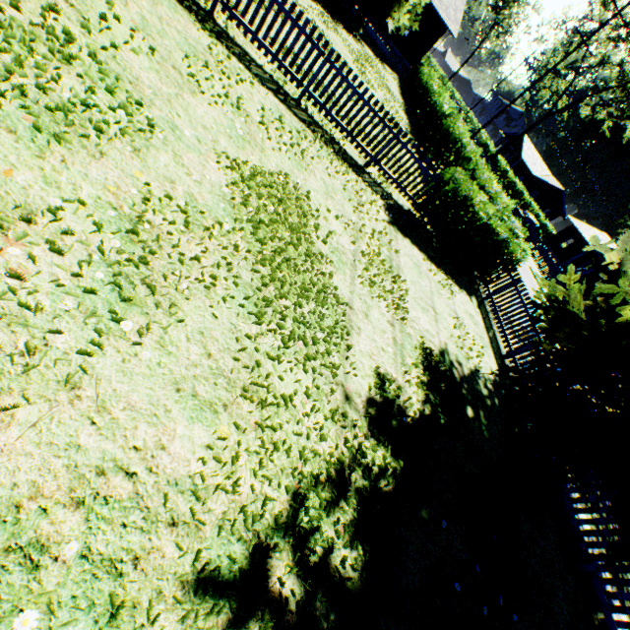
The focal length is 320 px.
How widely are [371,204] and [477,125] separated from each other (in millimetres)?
86955

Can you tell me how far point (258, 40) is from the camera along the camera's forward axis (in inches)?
291

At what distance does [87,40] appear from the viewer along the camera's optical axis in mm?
4109

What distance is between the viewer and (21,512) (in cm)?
187

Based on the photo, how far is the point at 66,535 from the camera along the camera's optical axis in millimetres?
1947

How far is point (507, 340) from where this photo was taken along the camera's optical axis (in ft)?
31.9

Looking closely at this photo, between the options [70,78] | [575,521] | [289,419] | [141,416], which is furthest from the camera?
[575,521]

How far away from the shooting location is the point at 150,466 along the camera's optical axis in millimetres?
2398

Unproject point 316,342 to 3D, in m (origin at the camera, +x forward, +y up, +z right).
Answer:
(4.20, -0.36, 0.02)

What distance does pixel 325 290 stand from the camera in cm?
493

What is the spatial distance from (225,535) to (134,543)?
2.20ft

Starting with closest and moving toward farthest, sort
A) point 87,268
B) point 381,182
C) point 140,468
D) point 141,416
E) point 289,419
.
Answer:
1. point 140,468
2. point 141,416
3. point 87,268
4. point 289,419
5. point 381,182

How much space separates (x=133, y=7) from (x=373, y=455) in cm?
786

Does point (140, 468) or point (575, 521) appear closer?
point (140, 468)

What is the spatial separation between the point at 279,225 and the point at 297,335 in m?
1.87

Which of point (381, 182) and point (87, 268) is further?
point (381, 182)

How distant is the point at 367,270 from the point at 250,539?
480cm

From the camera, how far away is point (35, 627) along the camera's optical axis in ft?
5.63

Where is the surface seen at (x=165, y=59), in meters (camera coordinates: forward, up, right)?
(5.11, 4.14, -2.42)

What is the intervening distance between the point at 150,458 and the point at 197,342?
110 centimetres

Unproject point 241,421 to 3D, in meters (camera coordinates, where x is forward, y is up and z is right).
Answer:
(3.05, -1.03, -0.71)

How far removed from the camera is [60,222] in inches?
110

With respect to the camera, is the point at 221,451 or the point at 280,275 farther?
the point at 280,275
